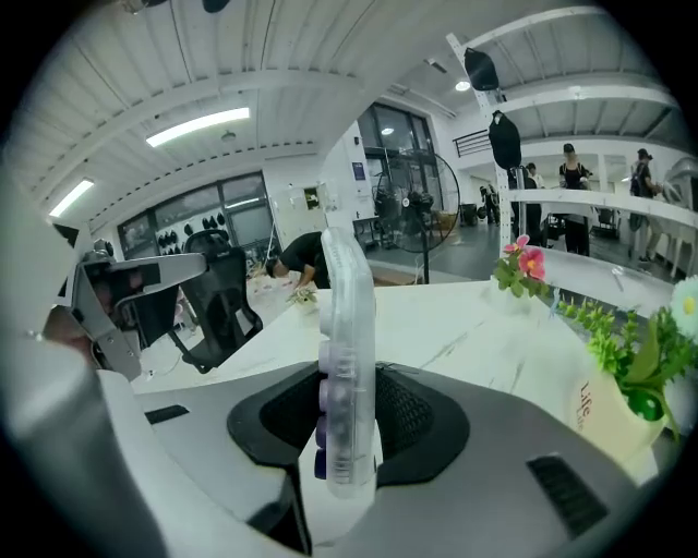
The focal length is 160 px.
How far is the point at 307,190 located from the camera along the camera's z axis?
2.741 meters

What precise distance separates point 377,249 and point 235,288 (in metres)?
3.227

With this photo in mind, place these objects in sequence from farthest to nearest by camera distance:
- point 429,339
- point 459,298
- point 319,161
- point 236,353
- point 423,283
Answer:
point 319,161 > point 423,283 > point 459,298 > point 236,353 > point 429,339

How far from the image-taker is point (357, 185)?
352.0cm

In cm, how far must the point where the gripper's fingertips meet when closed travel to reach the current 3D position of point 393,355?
18.0

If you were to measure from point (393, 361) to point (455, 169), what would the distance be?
7.483 meters

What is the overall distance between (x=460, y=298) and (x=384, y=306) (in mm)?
191

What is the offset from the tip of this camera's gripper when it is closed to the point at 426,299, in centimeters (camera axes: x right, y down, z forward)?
(19.8, -0.8, 28.4)

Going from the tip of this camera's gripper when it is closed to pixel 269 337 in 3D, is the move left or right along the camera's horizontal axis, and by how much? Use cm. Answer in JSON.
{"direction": "left", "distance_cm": 18.8}

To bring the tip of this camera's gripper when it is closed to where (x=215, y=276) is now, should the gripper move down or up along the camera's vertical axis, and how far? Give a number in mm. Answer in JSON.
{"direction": "up", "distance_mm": 81}

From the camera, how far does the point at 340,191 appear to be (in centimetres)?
336.6

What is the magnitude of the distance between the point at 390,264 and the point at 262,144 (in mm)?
3171

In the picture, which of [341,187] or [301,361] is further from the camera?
[341,187]

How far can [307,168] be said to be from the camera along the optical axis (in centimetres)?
296.1

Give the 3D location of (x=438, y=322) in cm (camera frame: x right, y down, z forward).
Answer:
(17.6, 8.1, 30.2)

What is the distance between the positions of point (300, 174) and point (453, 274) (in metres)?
3.263

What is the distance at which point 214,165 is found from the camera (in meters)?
2.126

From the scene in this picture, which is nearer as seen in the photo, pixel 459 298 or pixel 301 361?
pixel 301 361

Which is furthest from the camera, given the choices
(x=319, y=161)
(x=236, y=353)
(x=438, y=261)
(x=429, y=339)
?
(x=319, y=161)

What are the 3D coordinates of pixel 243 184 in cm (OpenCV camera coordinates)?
(-215.4, -195.2, 269.8)

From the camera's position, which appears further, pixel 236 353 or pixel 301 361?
pixel 236 353

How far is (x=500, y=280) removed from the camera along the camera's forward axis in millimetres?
245

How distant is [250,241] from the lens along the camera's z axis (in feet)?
9.812

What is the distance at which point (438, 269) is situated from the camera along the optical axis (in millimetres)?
1844

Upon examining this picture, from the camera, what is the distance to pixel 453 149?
4746 millimetres

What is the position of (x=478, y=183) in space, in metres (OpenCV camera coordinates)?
(5.253, -4.037, 5.191)

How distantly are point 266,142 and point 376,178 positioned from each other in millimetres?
2768
